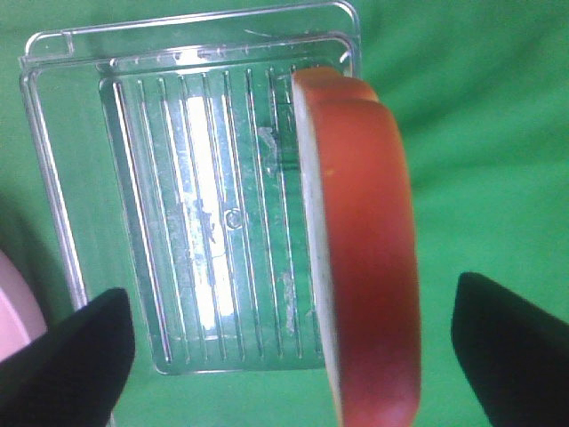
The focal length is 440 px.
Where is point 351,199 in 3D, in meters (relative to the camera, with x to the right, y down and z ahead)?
(0.014, 0.000, 0.090)

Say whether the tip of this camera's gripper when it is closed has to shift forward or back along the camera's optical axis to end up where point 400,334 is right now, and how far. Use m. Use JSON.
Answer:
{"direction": "back", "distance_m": 0.027}

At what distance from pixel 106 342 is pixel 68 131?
164 millimetres

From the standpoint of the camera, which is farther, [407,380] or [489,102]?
[489,102]

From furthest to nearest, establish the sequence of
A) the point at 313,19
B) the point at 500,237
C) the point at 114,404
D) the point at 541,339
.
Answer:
1. the point at 500,237
2. the point at 313,19
3. the point at 114,404
4. the point at 541,339

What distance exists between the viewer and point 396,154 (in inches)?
3.67

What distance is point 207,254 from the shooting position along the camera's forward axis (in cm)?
24.8

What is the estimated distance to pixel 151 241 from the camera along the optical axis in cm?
24.8

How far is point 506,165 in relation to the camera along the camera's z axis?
226mm

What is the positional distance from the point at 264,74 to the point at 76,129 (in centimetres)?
10.3

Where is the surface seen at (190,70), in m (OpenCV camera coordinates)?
(-0.047, -0.064, 0.226)

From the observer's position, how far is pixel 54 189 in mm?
243

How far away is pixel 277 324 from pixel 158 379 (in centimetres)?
8.4

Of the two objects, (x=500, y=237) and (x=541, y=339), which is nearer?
(x=541, y=339)

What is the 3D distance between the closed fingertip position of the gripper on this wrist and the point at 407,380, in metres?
0.036

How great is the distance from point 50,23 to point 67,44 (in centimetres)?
1.3

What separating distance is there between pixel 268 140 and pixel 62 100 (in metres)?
0.108

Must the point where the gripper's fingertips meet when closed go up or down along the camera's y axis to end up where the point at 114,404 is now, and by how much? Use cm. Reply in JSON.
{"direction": "down", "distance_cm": 1.9}

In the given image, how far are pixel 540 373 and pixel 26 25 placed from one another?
0.256 m

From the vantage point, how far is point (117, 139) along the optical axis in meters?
0.233

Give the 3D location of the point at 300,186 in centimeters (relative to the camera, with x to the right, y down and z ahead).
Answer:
(0.9, -0.6, 23.7)

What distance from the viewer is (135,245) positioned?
0.248 m

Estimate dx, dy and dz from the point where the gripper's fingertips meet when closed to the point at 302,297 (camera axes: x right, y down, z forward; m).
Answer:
(0.010, 0.025, 0.132)

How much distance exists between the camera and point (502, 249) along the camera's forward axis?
23.7 cm

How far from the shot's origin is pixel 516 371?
92mm

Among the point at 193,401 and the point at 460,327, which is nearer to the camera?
the point at 460,327

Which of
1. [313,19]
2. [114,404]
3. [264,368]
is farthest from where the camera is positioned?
[264,368]
